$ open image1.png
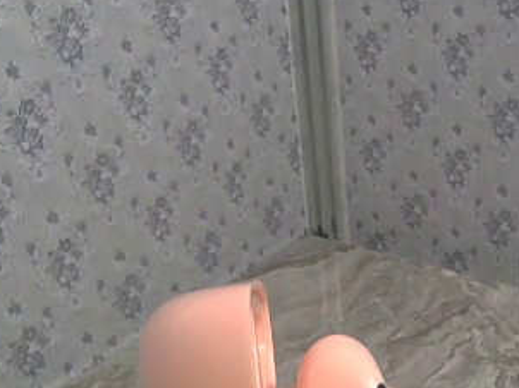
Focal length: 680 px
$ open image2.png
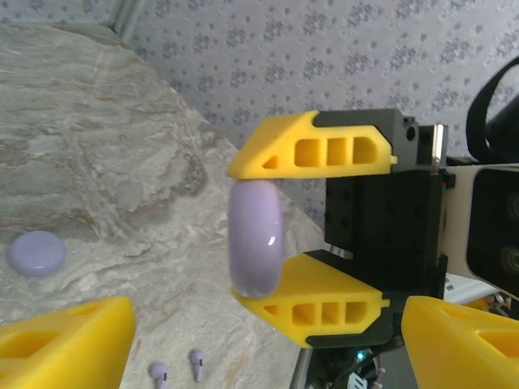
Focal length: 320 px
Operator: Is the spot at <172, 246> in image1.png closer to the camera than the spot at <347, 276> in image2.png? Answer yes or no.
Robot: no
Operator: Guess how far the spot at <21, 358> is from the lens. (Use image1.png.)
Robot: 0.629 m
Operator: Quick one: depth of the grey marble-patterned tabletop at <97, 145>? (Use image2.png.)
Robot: 0.484 m
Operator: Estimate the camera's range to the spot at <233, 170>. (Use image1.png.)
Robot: 0.799 m
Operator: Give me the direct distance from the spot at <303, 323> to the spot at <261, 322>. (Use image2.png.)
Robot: 0.359 m
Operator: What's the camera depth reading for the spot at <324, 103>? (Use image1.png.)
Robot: 0.861 m
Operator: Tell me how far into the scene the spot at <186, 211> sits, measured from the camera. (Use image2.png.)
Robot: 0.514 m
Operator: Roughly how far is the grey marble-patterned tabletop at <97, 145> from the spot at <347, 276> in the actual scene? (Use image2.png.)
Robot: 0.456 m
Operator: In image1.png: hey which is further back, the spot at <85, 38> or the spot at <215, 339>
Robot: the spot at <85, 38>
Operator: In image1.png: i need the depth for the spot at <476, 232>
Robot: 0.788 m
